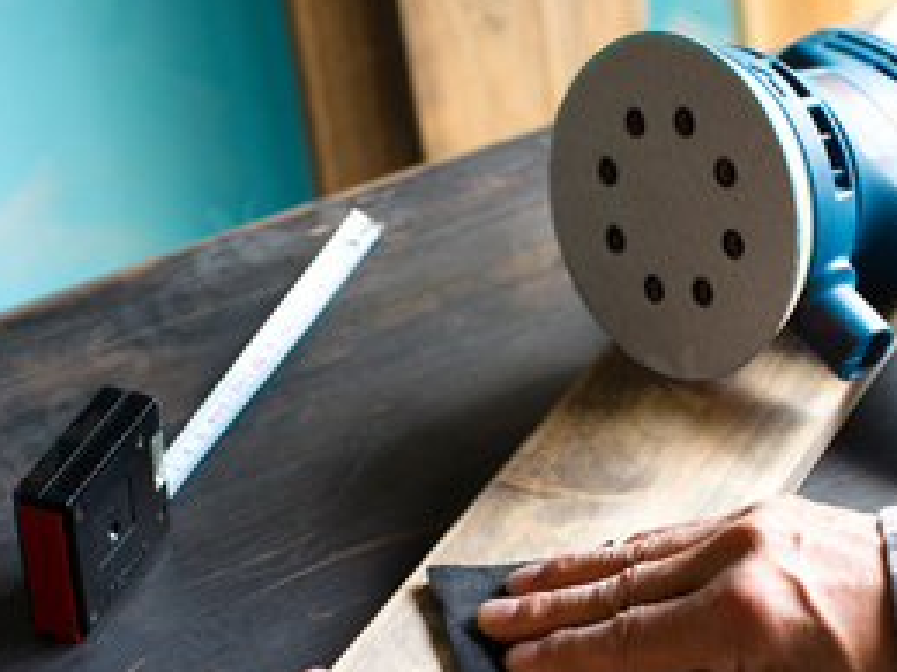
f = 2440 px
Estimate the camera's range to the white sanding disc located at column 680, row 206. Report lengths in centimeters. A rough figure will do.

Approximately 88 cm

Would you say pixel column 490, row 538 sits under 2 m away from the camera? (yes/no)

Yes

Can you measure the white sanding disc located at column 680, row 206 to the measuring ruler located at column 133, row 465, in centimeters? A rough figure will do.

Approximately 22 cm

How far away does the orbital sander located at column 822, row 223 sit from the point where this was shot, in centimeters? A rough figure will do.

Approximately 87 cm

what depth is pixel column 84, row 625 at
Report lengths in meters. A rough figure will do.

Approximately 0.84 m

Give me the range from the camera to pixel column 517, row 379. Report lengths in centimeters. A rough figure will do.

Approximately 95 cm

